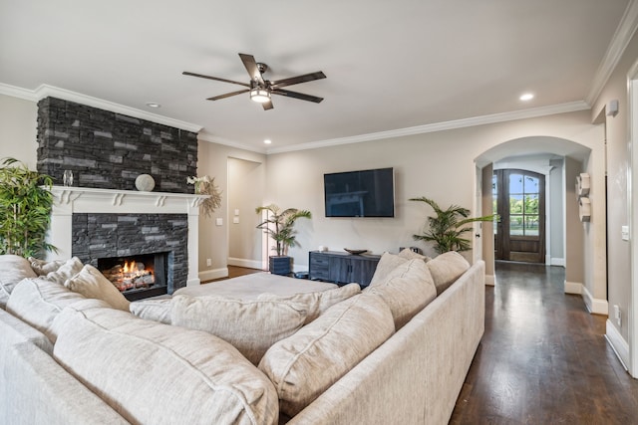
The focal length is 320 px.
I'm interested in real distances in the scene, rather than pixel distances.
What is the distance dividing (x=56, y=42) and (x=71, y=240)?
2191 mm

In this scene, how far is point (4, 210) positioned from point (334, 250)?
457cm

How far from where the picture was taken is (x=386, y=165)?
5.52 meters

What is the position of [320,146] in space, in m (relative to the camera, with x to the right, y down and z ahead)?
(0.03, -1.29, 6.23)

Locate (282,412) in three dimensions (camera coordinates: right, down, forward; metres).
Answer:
(-0.09, 0.48, 0.77)

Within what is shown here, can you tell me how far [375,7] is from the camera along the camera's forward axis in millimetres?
2203

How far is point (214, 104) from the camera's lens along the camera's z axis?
4090 millimetres

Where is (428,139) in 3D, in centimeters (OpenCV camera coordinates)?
(175, -117, 511)

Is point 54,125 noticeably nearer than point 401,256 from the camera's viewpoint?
No

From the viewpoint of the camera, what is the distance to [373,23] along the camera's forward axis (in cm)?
239

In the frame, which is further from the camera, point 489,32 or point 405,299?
point 489,32

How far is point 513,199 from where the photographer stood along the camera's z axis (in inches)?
311

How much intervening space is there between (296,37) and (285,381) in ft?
8.42

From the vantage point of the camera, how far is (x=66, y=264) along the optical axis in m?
1.90

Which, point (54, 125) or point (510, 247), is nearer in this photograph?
point (54, 125)

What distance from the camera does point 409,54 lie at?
9.30 ft

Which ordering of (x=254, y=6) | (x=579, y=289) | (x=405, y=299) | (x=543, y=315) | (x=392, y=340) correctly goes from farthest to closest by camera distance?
1. (x=579, y=289)
2. (x=543, y=315)
3. (x=254, y=6)
4. (x=405, y=299)
5. (x=392, y=340)

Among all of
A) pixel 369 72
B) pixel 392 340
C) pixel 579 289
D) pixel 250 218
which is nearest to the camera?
pixel 392 340

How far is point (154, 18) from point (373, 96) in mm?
2383

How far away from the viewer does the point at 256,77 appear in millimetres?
2762

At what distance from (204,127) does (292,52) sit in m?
2.92

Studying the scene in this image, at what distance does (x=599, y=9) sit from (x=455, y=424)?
2.92m

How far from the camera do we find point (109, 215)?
4121 millimetres
